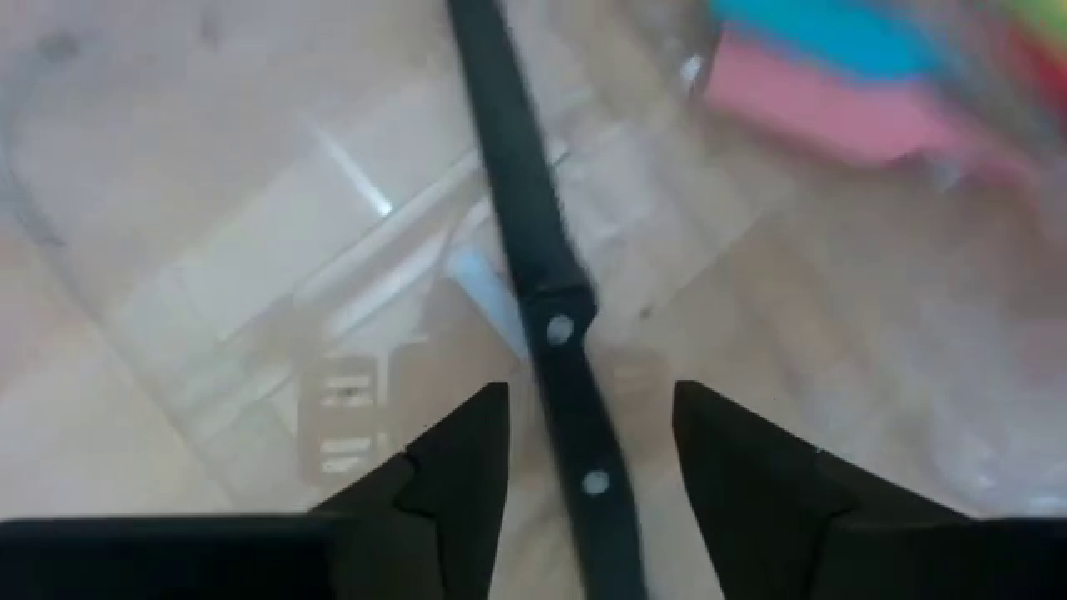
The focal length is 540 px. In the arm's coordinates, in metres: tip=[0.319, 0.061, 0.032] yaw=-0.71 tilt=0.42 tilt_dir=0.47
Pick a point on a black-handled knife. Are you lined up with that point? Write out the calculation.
Black-handled knife: at (534, 285)
Spot straight below the gripper: (557, 385)
Offset right in the image ≈ -0.006 m
Offset up in the image ≈ 0.025 m
Image right, in the arm's axes = (cos(yaw), sin(yaw)) = (cos(-0.71), sin(-0.71)) = (0.758, -0.652)
Image up, in the arm's axes = (-sin(yaw), cos(yaw)) = (0.652, 0.758)
Move = offset right × image right + offset up × image up = -0.006 × (0.758, -0.652) + 0.025 × (0.652, 0.758) = (0.012, 0.023) m
Target = tip + move = (0.319, 0.061) + (0.012, 0.023) = (0.331, 0.084) m
Length of the move = √(0.012² + 0.023²) = 0.026 m
Lined up (within 0.02 m)? 0.026 ≥ 0.02, so no
